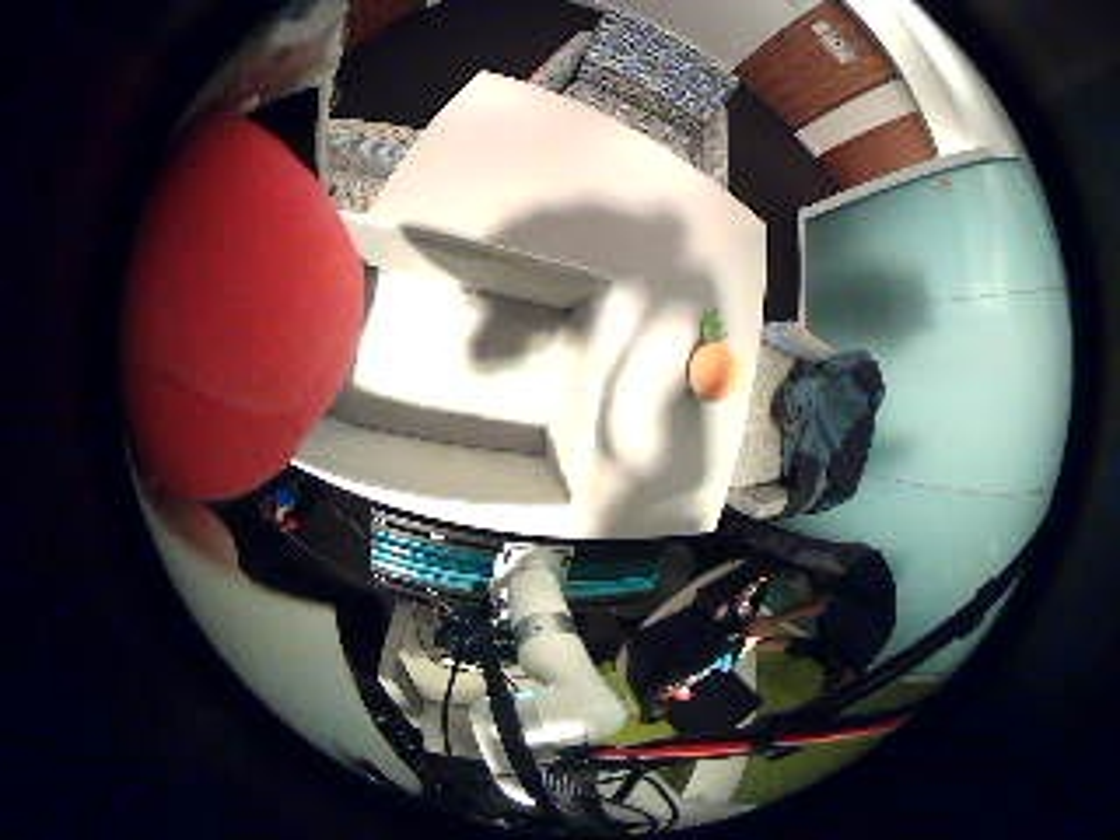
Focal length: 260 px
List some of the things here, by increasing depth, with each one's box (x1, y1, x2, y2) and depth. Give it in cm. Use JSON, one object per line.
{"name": "white open box", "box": [332, 231, 606, 500], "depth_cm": 32.9}
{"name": "orange fruit", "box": [686, 312, 738, 402], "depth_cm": 42.6}

